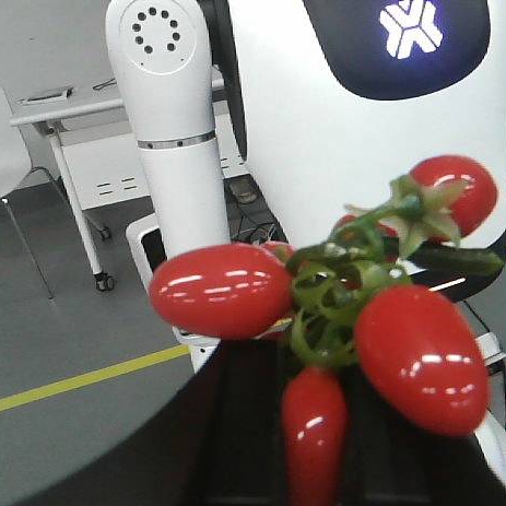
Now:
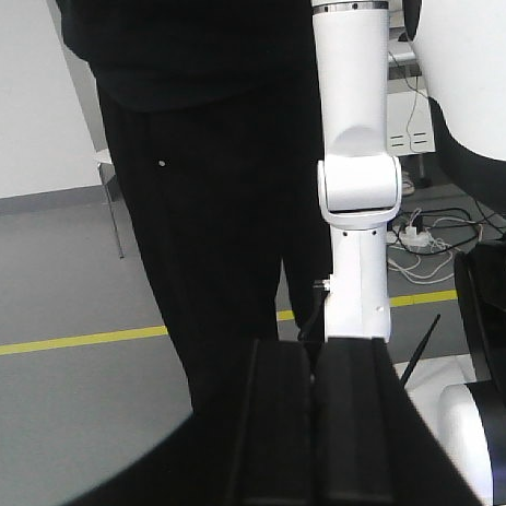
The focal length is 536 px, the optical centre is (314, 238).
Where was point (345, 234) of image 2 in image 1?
[203, 350]
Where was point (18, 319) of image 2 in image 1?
out of view
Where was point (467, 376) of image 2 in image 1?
hidden
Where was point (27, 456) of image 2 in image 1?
out of view
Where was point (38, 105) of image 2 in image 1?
out of view
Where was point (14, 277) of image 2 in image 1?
out of view
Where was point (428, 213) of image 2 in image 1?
hidden
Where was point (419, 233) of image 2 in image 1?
hidden
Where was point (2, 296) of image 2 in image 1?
out of view
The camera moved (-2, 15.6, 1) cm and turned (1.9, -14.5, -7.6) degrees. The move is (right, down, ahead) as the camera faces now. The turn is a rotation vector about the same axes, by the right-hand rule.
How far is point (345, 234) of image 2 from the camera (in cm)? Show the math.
Same point in image 1: (203, 350)
Lens distortion: small
Without the rotation = (203, 350) rotated by (-1.9, 14.5, 7.6) degrees = (325, 359)
Disparity in y = 359 - 234 = 125 px
Pixels from centre = 359 - 238 = 121 px
Depth = (focal length · move down - pixels from centre · move ahead) / disparity = (536 · 15.6 - 121 · 1) / 125 = (8361.6 - 121) / 125 = 8240.6 / 125 = 65.9 cm
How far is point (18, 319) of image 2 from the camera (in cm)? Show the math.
Same point in image 1: out of view, so can't triangulate
Depth ≈ 234.5 cm
